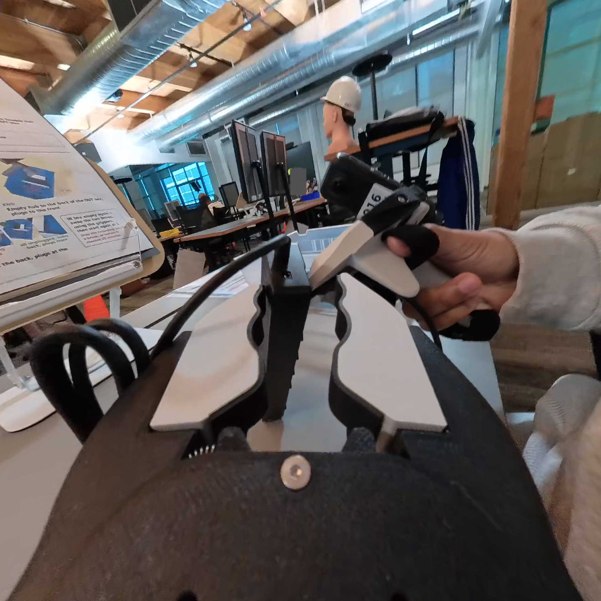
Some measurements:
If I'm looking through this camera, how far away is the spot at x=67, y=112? 359.6cm
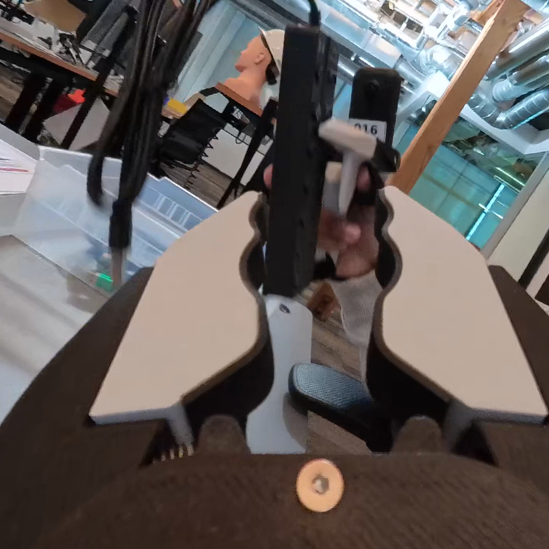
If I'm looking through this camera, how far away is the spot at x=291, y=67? 20.8cm
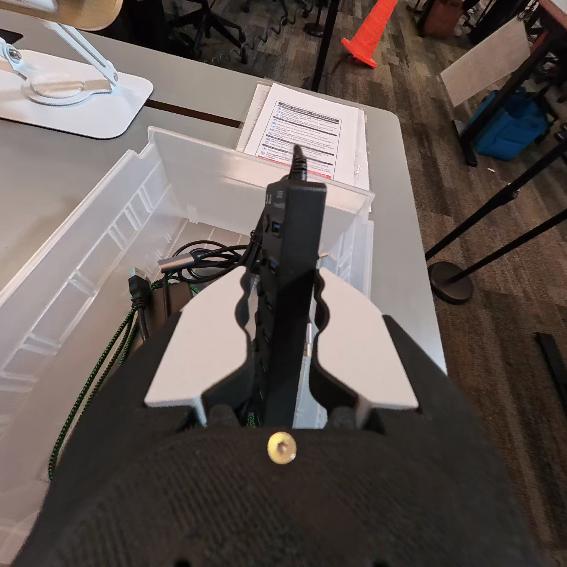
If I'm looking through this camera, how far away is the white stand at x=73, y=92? 34.8cm
